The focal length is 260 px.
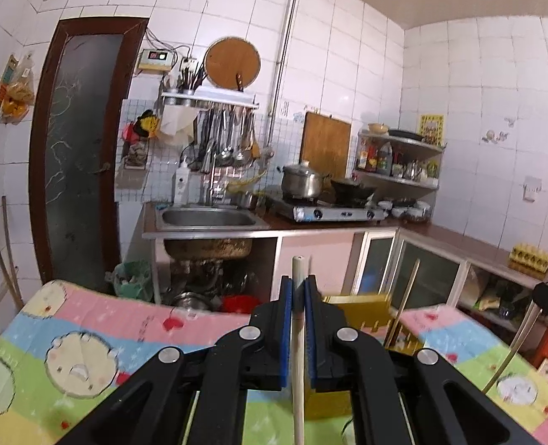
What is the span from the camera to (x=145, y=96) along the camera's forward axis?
1.241 metres

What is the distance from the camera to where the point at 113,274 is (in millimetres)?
1214

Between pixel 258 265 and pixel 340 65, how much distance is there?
5.339 ft

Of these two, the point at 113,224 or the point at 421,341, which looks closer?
the point at 421,341

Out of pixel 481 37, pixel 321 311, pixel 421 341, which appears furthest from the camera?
pixel 481 37

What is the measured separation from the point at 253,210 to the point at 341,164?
880 mm

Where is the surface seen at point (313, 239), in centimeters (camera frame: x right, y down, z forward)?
(20.9, 9.3, 137.1)

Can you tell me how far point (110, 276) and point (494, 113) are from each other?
280.2cm

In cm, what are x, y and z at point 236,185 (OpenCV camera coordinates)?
(-23.4, -23.1, 159.9)

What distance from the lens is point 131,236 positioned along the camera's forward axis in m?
1.432

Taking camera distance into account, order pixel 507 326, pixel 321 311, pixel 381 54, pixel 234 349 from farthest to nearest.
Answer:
pixel 381 54
pixel 507 326
pixel 321 311
pixel 234 349

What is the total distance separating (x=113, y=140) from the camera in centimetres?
123.8

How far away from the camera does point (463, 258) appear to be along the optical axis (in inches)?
46.40

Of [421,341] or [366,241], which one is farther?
[366,241]

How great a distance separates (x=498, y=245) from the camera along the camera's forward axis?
137.2 centimetres

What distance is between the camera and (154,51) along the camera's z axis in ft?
3.742

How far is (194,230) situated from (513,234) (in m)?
2.040

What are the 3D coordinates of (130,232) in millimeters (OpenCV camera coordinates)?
(-886, 61, 1423)

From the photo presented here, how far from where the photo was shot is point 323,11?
1529 mm

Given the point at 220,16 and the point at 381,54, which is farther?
the point at 381,54

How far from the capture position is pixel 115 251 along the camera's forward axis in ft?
4.607

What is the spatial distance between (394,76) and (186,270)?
2455 millimetres

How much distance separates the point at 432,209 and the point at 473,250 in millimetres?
740
